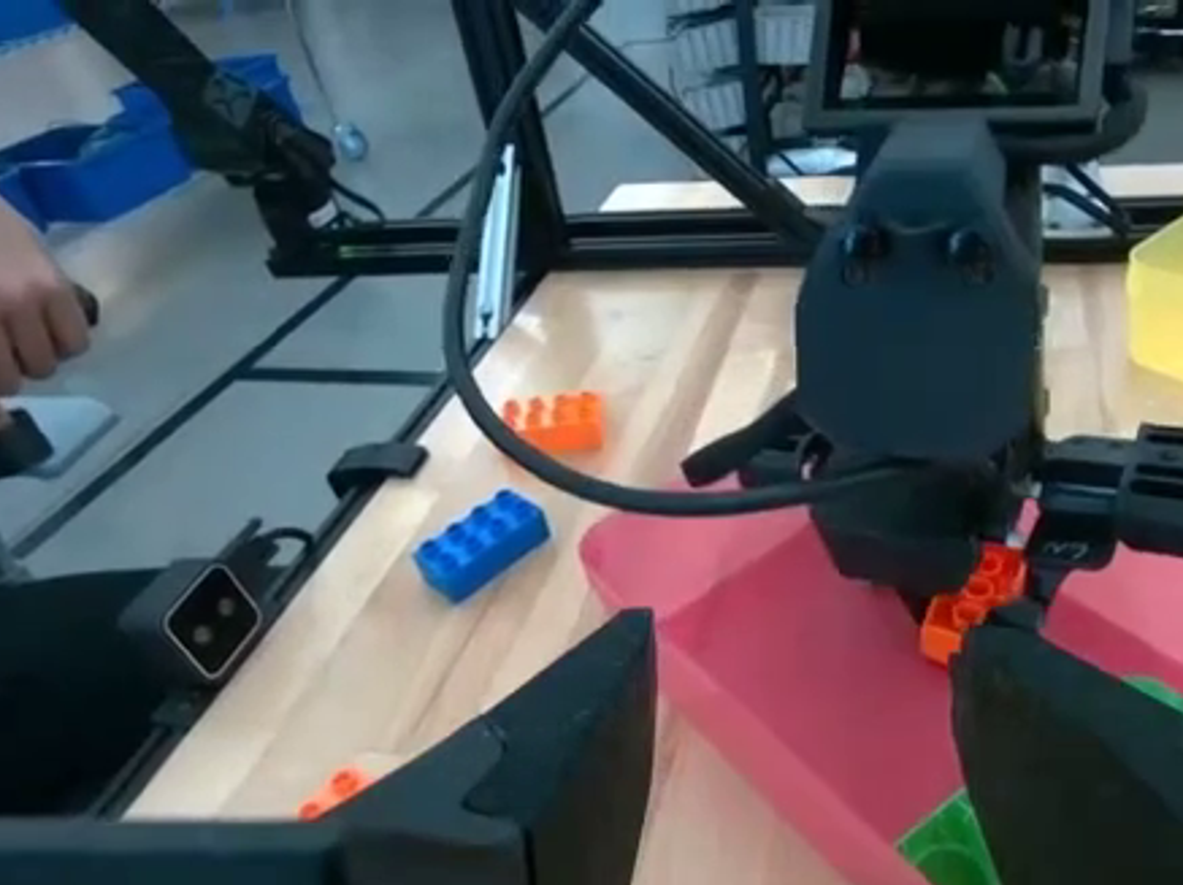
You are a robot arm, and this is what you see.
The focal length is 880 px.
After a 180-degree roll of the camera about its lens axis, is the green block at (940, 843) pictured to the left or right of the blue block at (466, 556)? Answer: left
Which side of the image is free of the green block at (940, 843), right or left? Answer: left
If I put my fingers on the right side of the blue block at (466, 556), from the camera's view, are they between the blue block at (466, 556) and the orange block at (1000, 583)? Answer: yes
